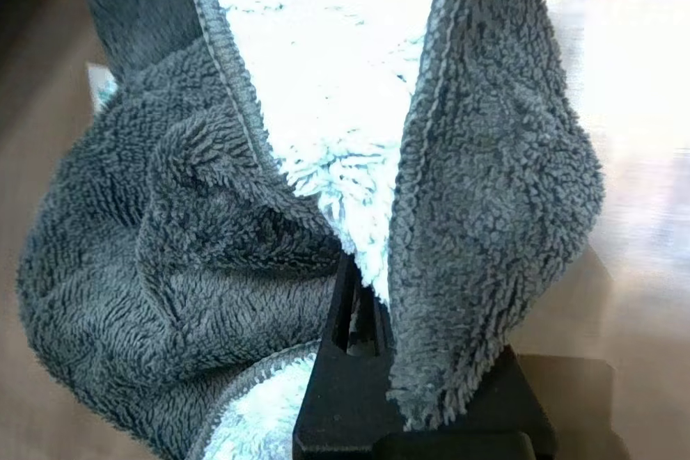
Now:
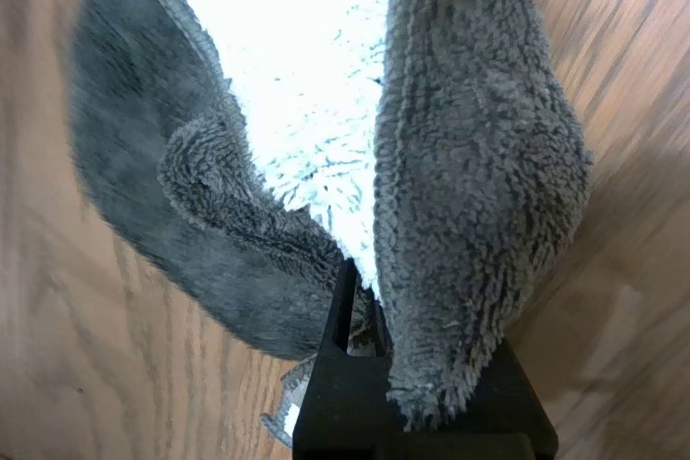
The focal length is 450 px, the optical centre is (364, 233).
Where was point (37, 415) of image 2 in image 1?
out of view
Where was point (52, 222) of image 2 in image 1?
out of view
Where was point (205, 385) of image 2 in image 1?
out of view
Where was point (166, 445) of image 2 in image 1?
out of view
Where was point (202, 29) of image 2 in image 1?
out of view
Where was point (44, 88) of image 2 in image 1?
out of view
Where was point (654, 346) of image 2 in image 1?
out of view
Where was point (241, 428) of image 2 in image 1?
out of view
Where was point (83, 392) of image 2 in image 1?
out of view
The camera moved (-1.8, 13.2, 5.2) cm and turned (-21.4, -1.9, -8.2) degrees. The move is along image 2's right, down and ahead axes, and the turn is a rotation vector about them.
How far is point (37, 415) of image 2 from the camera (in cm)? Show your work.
Match in image 1: out of view, so can't triangulate
Depth by eye ≈ 29.0 cm
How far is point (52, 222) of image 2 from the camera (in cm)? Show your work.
Match in image 1: out of view, so can't triangulate
Depth by eye ≈ 19.5 cm
